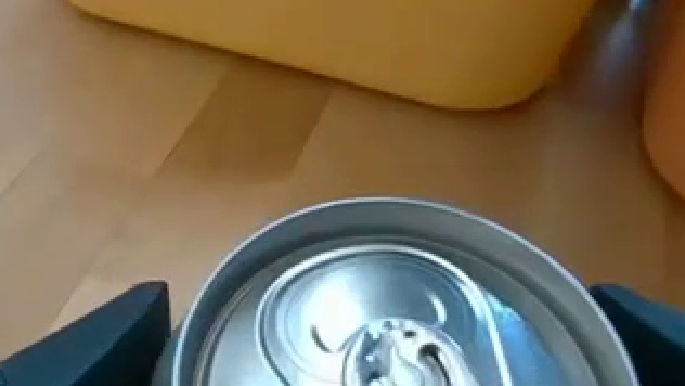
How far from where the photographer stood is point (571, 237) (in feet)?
0.865

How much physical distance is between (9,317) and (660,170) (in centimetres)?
24.5

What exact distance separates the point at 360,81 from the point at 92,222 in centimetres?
12.9

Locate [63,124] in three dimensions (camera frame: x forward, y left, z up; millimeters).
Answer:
(279, 114, 28)

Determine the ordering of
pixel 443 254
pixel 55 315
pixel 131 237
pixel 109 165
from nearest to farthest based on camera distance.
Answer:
pixel 443 254, pixel 55 315, pixel 131 237, pixel 109 165

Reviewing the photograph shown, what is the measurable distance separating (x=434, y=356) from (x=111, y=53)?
0.268 meters

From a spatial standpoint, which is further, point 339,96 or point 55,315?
point 339,96

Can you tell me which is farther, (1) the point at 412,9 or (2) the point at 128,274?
(1) the point at 412,9

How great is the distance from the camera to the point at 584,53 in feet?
1.132

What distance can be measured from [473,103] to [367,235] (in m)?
0.211

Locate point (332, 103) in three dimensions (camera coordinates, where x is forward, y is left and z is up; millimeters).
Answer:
(304, 5, 39)

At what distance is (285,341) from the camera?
86 mm

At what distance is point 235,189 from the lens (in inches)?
10.38

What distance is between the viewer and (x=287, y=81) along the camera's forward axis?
0.310 meters

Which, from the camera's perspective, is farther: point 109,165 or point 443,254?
point 109,165

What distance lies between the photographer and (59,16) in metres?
0.327

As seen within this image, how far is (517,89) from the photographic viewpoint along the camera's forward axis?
11.76 inches

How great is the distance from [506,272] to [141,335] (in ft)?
0.164

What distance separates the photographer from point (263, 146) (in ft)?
0.921

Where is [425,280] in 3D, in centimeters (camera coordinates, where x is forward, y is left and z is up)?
(9.4, -1.1, -1.2)

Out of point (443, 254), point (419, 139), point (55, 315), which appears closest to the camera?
point (443, 254)

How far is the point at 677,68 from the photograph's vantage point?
0.262 metres
